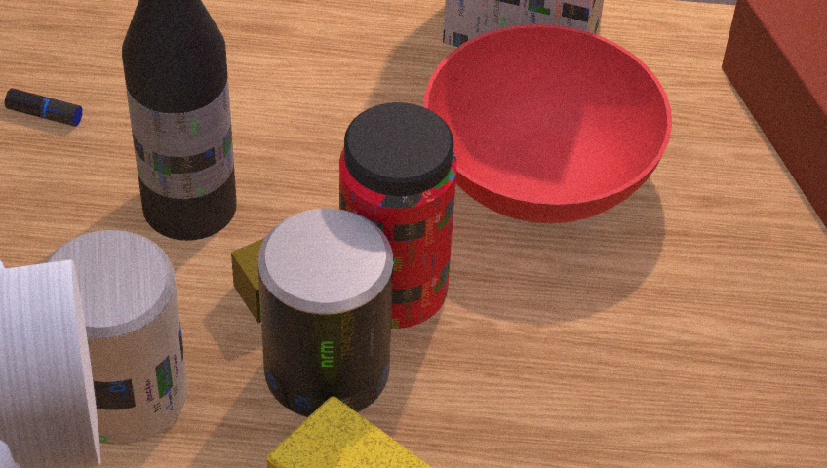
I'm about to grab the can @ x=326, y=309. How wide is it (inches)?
2.8 inches.
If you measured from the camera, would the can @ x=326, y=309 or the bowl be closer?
The can.
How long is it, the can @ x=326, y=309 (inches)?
4.4 inches.
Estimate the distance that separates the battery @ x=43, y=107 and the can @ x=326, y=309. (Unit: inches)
12.6 inches.
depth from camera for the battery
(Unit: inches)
45.3 inches.
